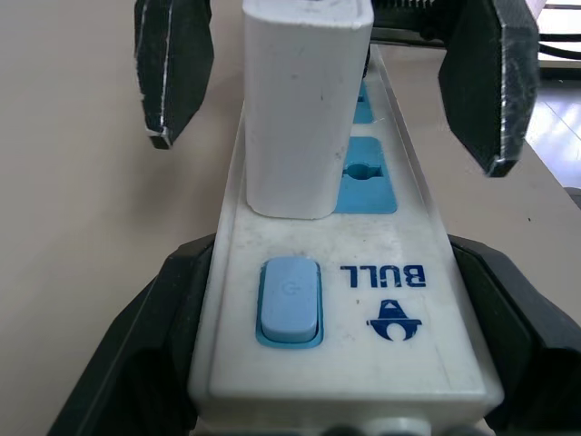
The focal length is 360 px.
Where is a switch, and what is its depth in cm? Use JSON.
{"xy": [289, 311], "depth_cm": 7.0}
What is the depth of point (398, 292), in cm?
7.8
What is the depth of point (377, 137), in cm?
11.8
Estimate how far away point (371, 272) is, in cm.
8.1
